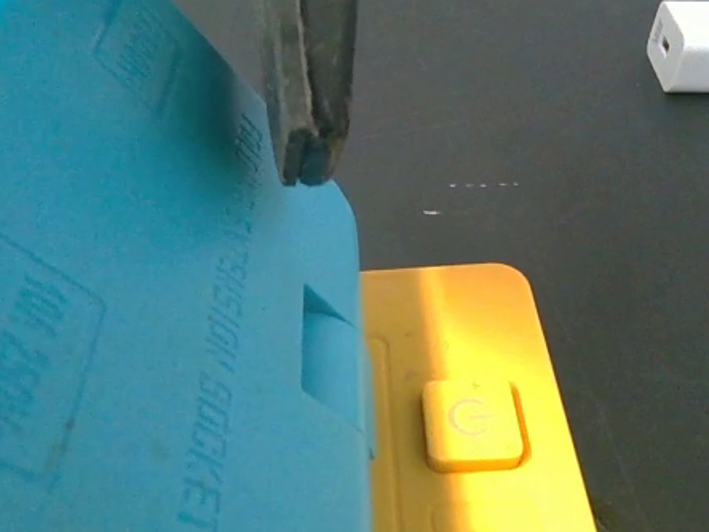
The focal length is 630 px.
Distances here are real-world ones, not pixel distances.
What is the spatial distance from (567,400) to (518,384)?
0.12 metres

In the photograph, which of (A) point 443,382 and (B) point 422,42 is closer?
(A) point 443,382

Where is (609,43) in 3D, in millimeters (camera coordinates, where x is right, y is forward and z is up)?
(142, 359, 123)

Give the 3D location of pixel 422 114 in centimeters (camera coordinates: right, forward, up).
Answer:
(3.3, 31.3, 7.4)

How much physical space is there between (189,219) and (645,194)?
0.806ft

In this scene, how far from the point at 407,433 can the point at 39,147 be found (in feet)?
0.18

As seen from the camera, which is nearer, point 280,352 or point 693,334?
point 280,352

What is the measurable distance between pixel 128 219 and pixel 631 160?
0.887ft

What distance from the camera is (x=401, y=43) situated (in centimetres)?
36.9

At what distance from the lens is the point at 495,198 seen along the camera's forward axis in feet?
0.86

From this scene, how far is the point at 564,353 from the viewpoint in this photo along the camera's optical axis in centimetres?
20.3

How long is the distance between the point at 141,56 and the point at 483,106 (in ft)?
0.90

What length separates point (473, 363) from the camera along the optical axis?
88 mm

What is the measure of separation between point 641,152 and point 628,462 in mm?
159

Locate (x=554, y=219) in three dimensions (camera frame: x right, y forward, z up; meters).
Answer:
(0.079, 0.252, 0.018)

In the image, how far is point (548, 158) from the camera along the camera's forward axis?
28.2 centimetres

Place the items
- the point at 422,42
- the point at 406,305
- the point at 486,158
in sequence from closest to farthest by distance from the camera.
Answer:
1. the point at 406,305
2. the point at 486,158
3. the point at 422,42

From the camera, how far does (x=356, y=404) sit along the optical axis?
0.228ft

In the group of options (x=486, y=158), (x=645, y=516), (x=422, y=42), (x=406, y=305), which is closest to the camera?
(x=406, y=305)

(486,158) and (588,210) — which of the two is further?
(486,158)

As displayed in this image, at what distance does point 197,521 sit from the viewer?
0.04 meters

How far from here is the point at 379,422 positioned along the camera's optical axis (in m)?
0.08

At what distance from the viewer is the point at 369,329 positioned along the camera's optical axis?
0.09 m
